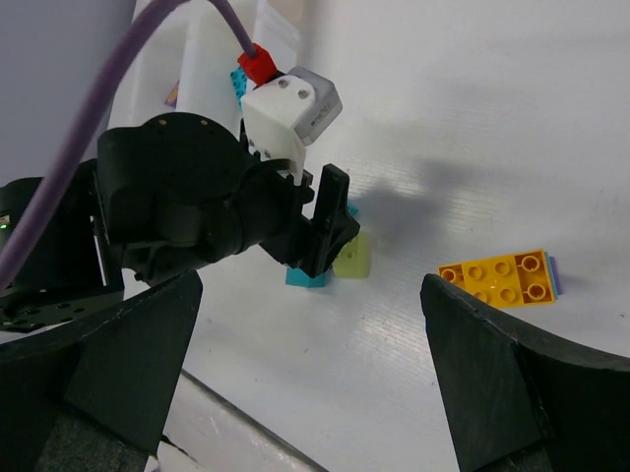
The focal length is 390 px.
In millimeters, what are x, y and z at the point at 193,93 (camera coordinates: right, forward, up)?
(-161, 480, 175)

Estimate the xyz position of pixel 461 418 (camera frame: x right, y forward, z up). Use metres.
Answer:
(0.038, 0.106, -0.051)

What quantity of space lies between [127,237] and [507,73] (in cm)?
34.1

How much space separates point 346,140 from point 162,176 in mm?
282

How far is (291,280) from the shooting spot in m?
0.420

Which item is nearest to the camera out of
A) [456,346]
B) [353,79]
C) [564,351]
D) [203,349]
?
[564,351]

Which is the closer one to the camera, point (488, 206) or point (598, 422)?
point (598, 422)

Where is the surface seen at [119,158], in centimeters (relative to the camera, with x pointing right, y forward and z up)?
(-9.3, 17.6, 3.5)

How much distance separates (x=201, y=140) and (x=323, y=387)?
0.317m

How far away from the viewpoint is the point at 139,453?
10.2 centimetres

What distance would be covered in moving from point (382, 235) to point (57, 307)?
0.937 feet

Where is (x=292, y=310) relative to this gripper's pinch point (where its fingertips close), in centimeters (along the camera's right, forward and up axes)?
(-2.9, 30.5, -7.1)

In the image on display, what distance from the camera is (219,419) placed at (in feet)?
1.633

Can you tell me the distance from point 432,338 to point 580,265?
9.43 inches

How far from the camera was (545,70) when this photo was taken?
330mm

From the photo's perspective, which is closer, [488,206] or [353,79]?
[488,206]

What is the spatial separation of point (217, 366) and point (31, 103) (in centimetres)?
56.3

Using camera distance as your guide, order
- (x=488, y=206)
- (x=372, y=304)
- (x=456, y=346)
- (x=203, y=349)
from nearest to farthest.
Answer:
(x=456, y=346)
(x=488, y=206)
(x=372, y=304)
(x=203, y=349)

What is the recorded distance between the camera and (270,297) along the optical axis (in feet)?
1.554

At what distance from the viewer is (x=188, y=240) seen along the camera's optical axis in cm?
21.1

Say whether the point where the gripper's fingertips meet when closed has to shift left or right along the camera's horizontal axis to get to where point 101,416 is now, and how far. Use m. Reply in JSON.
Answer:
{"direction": "left", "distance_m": 0.044}

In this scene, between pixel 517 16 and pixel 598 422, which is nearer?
pixel 598 422

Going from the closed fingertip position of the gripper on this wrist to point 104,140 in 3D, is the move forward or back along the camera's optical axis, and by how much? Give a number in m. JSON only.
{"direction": "forward", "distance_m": 0.033}

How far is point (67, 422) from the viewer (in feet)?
0.244

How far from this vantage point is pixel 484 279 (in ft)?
0.773

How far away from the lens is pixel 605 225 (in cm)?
29.8

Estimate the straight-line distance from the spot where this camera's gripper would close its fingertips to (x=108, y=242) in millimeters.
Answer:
122
